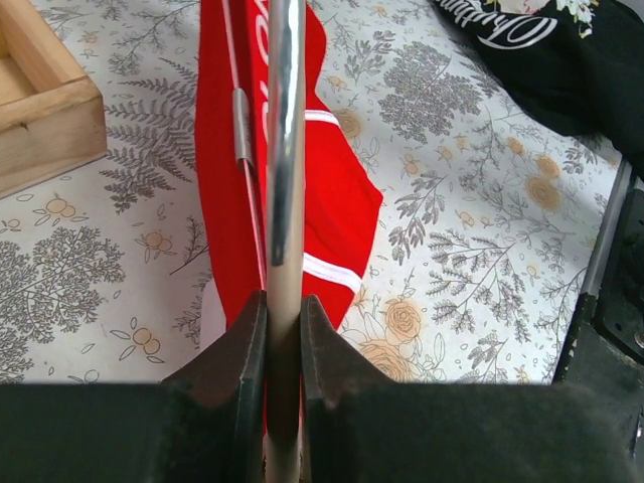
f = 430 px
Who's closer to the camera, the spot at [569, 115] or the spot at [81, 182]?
The spot at [81, 182].
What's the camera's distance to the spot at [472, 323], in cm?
32.0 centimeters.
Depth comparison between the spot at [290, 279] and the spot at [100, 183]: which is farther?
The spot at [100, 183].
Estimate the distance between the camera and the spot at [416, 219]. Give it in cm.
34.9 centimeters.
